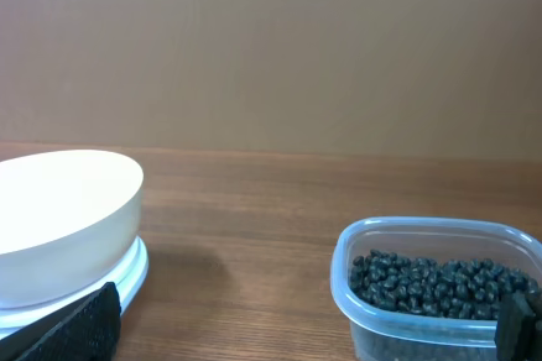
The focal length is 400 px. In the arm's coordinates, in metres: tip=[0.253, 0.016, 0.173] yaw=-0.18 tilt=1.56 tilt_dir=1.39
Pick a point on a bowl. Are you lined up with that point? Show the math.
Bowl: at (31, 220)
Where the gripper would land if lowered straight down: below the image
Gap right in the image ≈ -0.267 m
Gap up in the image ≈ 0.243 m
Image right, in the arm's axes = (cos(yaw), sin(yaw)) = (cos(-0.18), sin(-0.18)) = (0.984, -0.179)
Image up, in the arm's axes = (-sin(yaw), cos(yaw)) = (0.179, 0.984)
Move = gap right * image right + gap up * image up = -0.267 * (0.984, -0.179) + 0.243 * (0.179, 0.984) = (-0.219, 0.287) m
Goal = tip + move = (0.253, 0.016) + (-0.219, 0.287) = (0.034, 0.303) m
Distance to move = sqrt((-0.219)^2 + 0.287^2) = 0.361 m
Lined up (within 0.02 m)? 0.361 >= 0.02, so no
